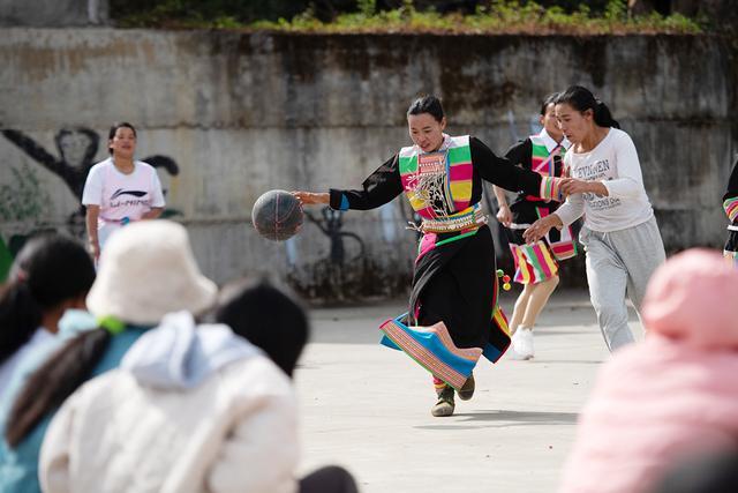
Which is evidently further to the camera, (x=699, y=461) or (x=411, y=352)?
(x=411, y=352)

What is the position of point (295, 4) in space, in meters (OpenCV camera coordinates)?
(-1.03, -3.40, 37.35)

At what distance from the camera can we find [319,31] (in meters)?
27.7

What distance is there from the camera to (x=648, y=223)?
14.6m

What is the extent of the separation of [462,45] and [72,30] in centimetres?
440

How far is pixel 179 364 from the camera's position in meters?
6.11

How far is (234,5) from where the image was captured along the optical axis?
37071 millimetres

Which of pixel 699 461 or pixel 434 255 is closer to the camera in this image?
pixel 699 461

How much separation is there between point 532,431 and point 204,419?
293 inches

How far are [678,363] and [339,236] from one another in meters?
21.4

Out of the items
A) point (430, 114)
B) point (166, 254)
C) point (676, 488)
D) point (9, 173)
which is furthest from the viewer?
point (9, 173)

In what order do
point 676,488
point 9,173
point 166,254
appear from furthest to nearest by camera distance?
1. point 9,173
2. point 166,254
3. point 676,488

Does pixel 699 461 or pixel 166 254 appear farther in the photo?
pixel 166 254

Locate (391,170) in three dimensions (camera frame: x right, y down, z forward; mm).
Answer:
(129, -437, 15290)

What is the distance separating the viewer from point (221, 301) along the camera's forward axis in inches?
267

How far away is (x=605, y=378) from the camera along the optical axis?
6.15 meters

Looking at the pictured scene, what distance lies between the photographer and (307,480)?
708 cm

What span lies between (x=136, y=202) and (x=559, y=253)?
323 centimetres

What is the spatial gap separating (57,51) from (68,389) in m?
19.7

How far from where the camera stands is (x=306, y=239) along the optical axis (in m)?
27.1

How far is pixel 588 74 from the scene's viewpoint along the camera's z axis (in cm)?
2872

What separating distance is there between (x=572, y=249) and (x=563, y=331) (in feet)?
7.62

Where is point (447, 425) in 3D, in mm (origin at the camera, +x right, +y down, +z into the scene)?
(417, 943, 14053)
